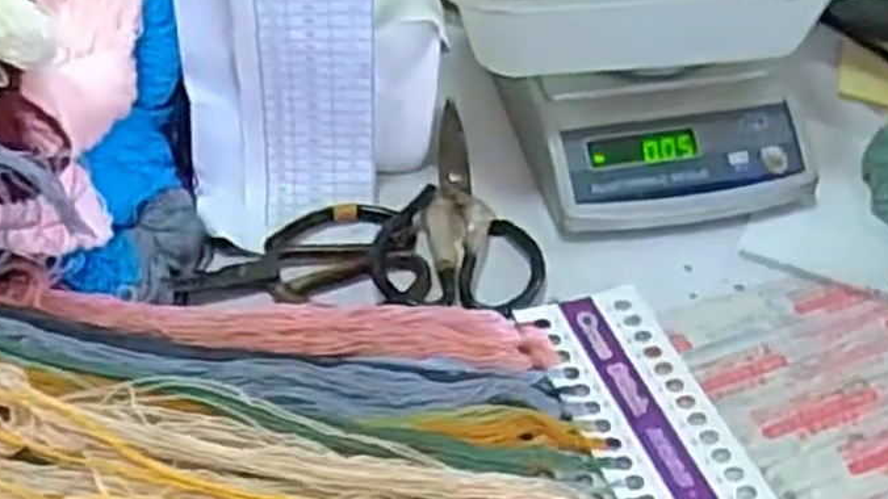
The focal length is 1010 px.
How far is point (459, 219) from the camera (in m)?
0.678
